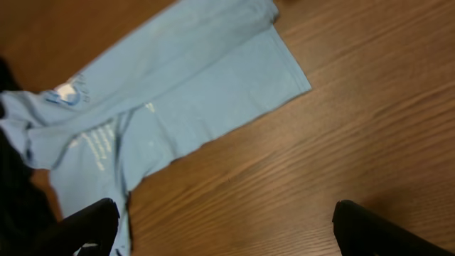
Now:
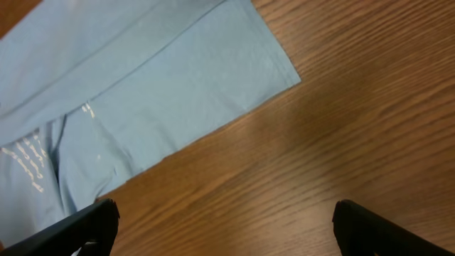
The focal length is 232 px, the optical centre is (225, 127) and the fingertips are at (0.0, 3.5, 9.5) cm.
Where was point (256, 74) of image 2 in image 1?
[278, 83]
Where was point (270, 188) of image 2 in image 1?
[284, 175]
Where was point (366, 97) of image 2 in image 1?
[363, 102]
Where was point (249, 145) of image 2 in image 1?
[269, 137]
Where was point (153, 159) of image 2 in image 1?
[193, 146]
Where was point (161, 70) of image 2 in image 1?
[207, 79]
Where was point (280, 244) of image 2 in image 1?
[290, 227]
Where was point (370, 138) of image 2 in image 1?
[367, 134]
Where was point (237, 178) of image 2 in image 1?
[258, 164]
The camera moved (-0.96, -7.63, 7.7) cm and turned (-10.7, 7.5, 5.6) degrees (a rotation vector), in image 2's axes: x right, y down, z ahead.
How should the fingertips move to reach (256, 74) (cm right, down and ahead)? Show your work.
Match in image 1: (278, 83)
Lens distortion: small
With the camera's turn undone = (278, 83) rotated by (10.7, -7.5, -5.6) degrees = (242, 34)
Disparity in y = 34 - 74 = -40 px
Pixels from centre = 34 - 127 = -93 px
Depth = (focal length × move down - pixels from centre × move ahead) / disparity = (232 × (-7.63) - (-93) × 7.7) / (-40) = (-1770.16 - (-716.1)) / (-40) = -1054.06 / (-40) = 26.4 cm
Right of the camera = (x - centre x) × depth / focal length = (256 - 225) × 26.4 / 232 = 3.5 cm
Down from the camera = (y - centre y) × depth / focal length = (74 - 127) × 26.4 / 232 = -6.0 cm
Offset = (right, down, depth) - fingertips = (3.5, -6.0, 26.4) - (0.0, 3.5, 9.5) = (3.5, -9.5, 16.9) cm
Between the fingers? no
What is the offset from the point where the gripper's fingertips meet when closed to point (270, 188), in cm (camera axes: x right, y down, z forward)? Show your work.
Match in image 1: (284, 175)
Lens distortion: small
With the camera's turn undone = (284, 175) rotated by (10.7, -7.5, -5.6) degrees = (254, 126)
Disparity in y = 126 - 188 = -62 px
Pixels from centre = 126 - 127 = -1 px
Depth = (focal length × move down - pixels from centre × move ahead) / disparity = (232 × (-7.63) - (-1) × 7.7) / (-62) = (-1770.16 - (-7.7)) / (-62) = -1762.46 / (-62) = 28.4 cm
Right of the camera = (x - centre x) × depth / focal length = (270 - 225) × 28.4 / 232 = 5.5 cm
Down from the camera = (y - centre y) × depth / focal length = (188 - 127) × 28.4 / 232 = 7.5 cm
Offset = (right, down, depth) - fingertips = (5.5, 7.5, 28.4) - (0.0, 3.5, 9.5) = (5.5, 4.0, 18.9) cm
Between the fingers? no
